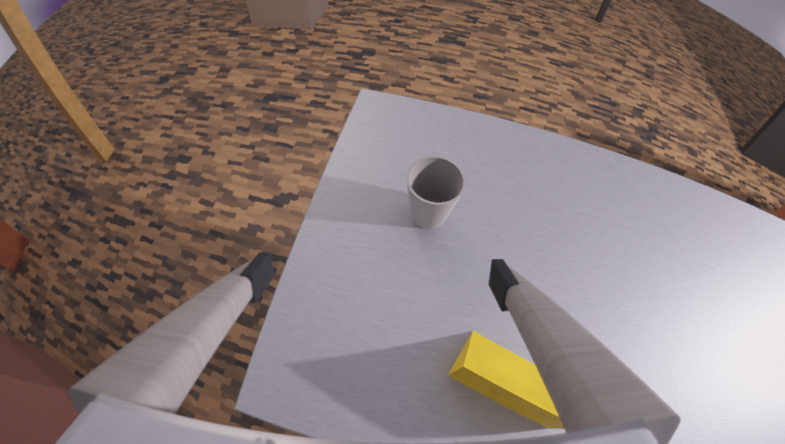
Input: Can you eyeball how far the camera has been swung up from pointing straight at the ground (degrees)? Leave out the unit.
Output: 28
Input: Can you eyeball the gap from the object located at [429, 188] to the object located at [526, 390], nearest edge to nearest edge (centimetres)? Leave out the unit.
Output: 13.9
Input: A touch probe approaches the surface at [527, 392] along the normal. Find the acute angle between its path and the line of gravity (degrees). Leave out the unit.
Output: 54
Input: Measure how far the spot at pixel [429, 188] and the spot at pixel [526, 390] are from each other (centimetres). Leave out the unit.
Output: 27.6
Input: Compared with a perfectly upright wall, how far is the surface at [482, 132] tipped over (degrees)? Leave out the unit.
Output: 90
